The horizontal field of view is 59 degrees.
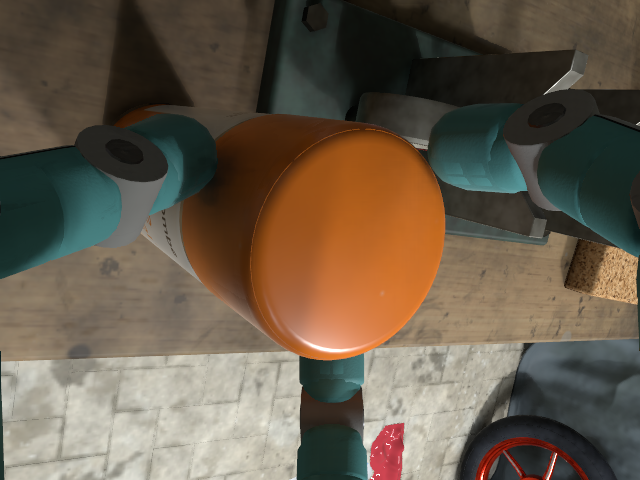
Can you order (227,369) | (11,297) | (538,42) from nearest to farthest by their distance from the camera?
(11,297)
(538,42)
(227,369)

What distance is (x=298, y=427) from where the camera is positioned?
1.525 meters

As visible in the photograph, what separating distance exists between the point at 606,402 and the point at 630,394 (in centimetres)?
7.9

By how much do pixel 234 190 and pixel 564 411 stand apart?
203.6 cm

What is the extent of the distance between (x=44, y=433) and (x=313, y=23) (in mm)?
1165

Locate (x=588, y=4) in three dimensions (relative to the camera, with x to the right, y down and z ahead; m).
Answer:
(0.207, -0.182, 0.435)

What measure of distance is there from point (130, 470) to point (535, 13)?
126.7 centimetres

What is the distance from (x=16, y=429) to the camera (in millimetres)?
1137

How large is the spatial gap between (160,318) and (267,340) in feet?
0.232

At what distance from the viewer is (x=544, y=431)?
1759 millimetres

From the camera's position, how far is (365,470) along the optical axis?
171 millimetres

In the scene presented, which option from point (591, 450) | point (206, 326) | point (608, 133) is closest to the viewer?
point (608, 133)

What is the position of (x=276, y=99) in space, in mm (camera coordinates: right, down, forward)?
(-23, -73, 294)

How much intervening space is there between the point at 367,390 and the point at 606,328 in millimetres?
1138

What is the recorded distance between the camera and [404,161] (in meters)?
0.147

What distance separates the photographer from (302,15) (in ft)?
0.953

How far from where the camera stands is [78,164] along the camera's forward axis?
11.0 cm

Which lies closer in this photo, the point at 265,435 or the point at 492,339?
the point at 492,339

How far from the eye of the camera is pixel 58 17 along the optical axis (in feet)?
0.823

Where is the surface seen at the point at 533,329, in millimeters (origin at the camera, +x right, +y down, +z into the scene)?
(187, 78, 493)

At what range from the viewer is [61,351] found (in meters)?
0.284

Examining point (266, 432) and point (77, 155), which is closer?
point (77, 155)
